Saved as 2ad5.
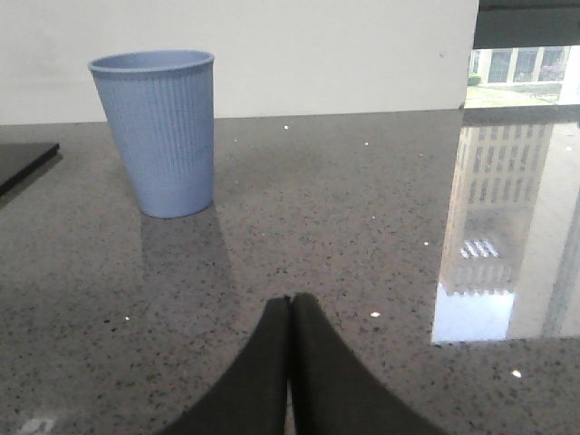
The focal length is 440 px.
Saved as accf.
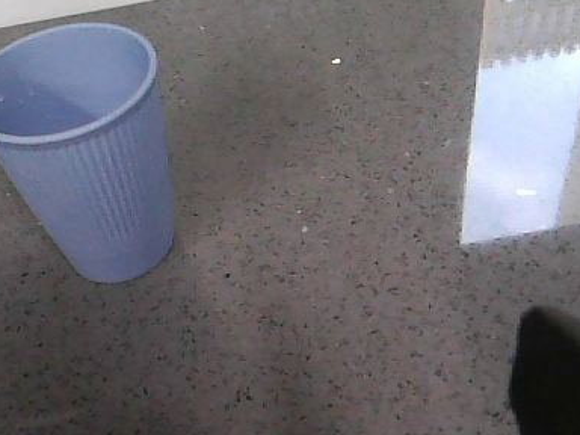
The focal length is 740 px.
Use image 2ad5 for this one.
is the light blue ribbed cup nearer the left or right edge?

left

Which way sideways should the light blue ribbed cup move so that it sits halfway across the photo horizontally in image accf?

right

